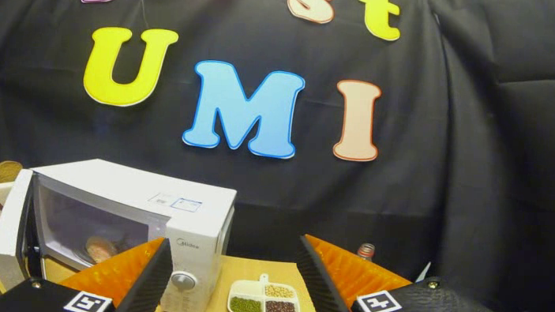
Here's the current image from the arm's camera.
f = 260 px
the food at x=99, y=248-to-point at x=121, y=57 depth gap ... 29.3 cm
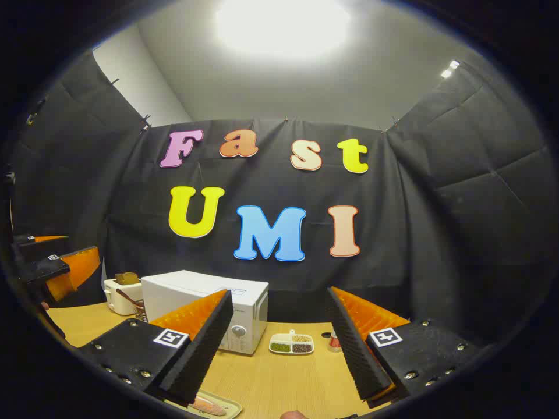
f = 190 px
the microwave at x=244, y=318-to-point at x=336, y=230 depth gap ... 49.9 cm
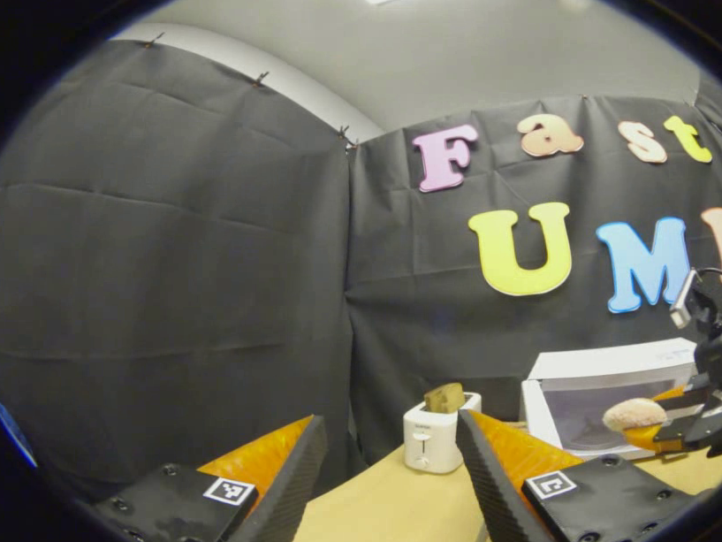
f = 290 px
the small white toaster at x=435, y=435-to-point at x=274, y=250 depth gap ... 42.4 cm
